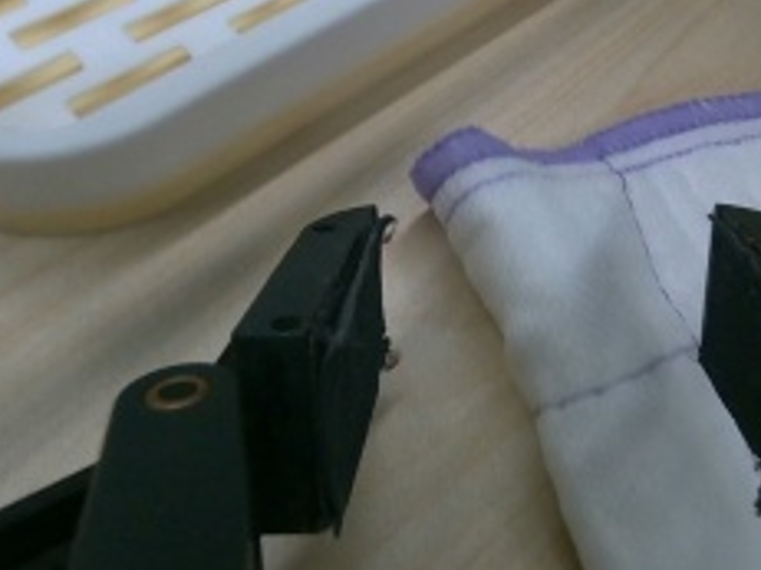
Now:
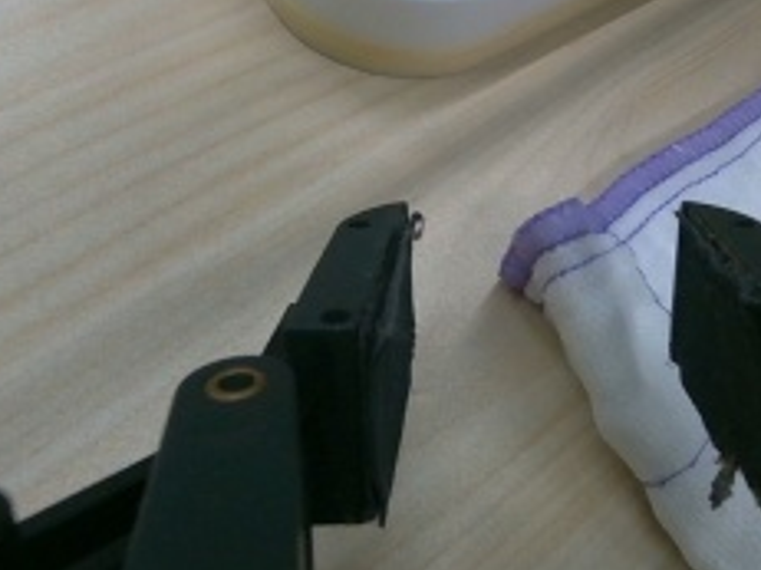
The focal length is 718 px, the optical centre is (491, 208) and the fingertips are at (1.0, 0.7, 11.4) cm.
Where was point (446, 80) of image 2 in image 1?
[136, 230]
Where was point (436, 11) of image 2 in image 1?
[76, 163]
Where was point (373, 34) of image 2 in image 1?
out of view
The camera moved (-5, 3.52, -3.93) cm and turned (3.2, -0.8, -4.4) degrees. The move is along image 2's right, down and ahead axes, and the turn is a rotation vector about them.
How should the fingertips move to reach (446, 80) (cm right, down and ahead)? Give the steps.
In image 1: (136, 230)
Lens distortion: small
Without the rotation = (136, 230) rotated by (-3.2, 0.8, 4.4) degrees = (145, 243)
Shift in x = 145 - 446 = -301 px
Pixels from centre = 145 - 491 = -346 px
Depth = (focal length · move right - pixels from centre · move ahead) / shift = (718 · (-5) - (-346) · (-3.93)) / (-301) = (-3590 - 1359.78) / (-301) = -4949.78 / (-301) = 16.4 cm
Right of the camera = (x - centre x) · depth / focal length = (446 - 491) · 16.4 / 718 = -1.0 cm
Down from the camera = (y - centre y) · depth / focal length = (80 - 208) · 16.4 / 718 = -2.9 cm
From the fingertips = (right, down, depth) - fingertips = (-1.0, -2.9, 16.4) - (1.0, 0.7, 11.4) = (-2.0, -3.6, 5.0) cm
Between the fingers? no
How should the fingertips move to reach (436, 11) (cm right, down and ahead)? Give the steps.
In image 1: (76, 163)
Lens distortion: small
Without the rotation = (76, 163) rotated by (-3.2, 0.8, 4.4) degrees = (94, 172)
Shift in x = 94 - 436 = -342 px
Pixels from centre = 94 - 491 = -397 px
Depth = (focal length · move right - pixels from centre · move ahead) / shift = (718 · (-5) - (-397) · (-3.93)) / (-342) = (-3590 - 1560.21) / (-342) = -5150.21 / (-342) = 15.1 cm
Right of the camera = (x - centre x) · depth / focal length = (436 - 491) · 15.1 / 718 = -1.2 cm
Down from the camera = (y - centre y) · depth / focal length = (11 - 208) · 15.1 / 718 = -4.1 cm
From the fingertips = (right, down, depth) - fingertips = (-1.2, -4.1, 15.1) - (1.0, 0.7, 11.4) = (-2.2, -4.8, 3.7) cm
Between the fingers? no
